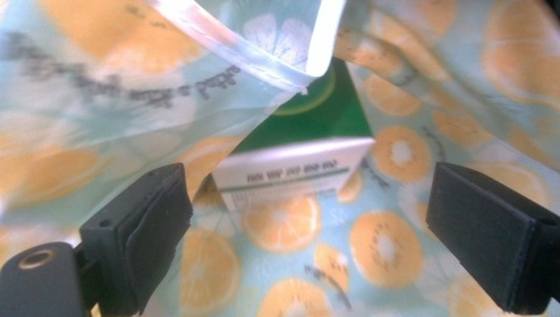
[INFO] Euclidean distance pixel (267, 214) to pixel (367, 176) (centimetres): 8
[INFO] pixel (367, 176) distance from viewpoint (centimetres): 20
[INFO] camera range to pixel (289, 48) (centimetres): 9
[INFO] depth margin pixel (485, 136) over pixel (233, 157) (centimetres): 9
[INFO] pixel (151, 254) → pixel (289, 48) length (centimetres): 7
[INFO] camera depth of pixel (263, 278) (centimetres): 17
